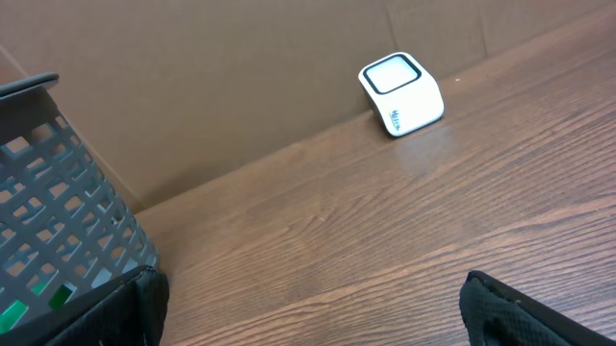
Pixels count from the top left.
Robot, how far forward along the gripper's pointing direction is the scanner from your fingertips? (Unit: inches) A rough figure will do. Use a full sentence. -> Ignoring sideways offset, the scanner is ahead of the fingertips along the gripper's pointing direction by 16 in.
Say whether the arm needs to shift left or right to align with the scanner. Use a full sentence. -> The scanner is positioned to the gripper's right.
